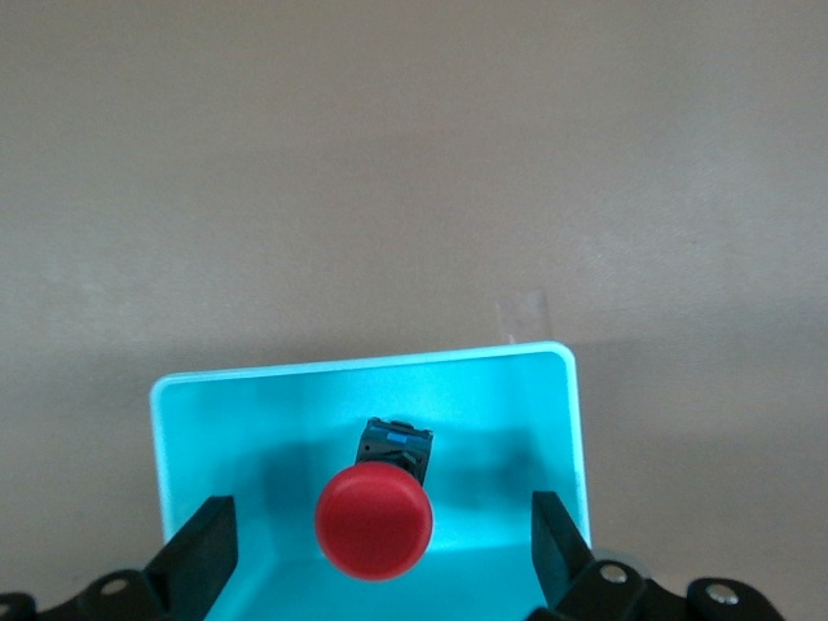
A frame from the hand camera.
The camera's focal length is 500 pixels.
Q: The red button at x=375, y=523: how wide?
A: 1.5 inches
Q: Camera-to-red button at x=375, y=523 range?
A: 6.5 inches
